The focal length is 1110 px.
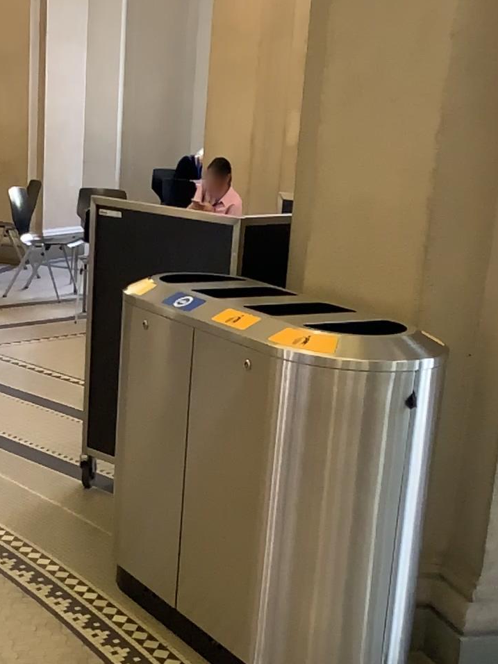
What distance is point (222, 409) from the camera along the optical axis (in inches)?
116

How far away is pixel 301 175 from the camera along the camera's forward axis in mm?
3622

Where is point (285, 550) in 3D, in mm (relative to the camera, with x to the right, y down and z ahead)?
(94, 558, 2817)

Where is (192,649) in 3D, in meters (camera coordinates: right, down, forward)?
(-0.17, 0.92, 3.17)

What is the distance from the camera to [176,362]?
123 inches

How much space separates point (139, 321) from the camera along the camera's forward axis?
10.8ft

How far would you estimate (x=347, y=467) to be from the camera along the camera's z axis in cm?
272

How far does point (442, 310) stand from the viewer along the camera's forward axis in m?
3.22

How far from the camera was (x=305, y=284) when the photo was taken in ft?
11.8

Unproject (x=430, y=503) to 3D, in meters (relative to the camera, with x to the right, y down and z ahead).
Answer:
(0.55, 0.52, 3.37)

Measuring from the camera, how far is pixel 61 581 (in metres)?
3.57

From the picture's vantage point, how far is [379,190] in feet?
11.0
